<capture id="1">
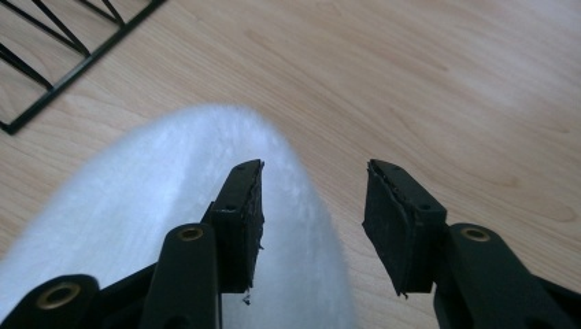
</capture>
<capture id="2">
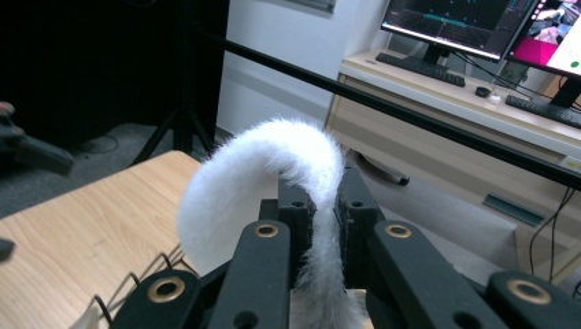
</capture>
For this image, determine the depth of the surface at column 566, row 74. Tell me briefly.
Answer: It's roughly 48.5in from the lens.
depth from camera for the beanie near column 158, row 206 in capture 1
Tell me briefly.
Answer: 6.5in or so.
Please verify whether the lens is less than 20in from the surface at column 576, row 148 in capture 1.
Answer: Yes
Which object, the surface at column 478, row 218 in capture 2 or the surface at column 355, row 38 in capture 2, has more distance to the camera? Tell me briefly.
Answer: Farther: the surface at column 478, row 218 in capture 2
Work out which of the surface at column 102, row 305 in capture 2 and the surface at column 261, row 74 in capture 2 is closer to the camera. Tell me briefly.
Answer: The surface at column 102, row 305 in capture 2 is in front.
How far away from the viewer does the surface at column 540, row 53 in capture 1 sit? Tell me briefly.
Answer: Its depth is about 9.4in.
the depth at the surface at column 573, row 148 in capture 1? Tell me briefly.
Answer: 8.3in or so.
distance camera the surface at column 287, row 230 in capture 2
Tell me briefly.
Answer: Looks like 2.8in.
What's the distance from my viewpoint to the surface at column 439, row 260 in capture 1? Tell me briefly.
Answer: Around 2.8in.
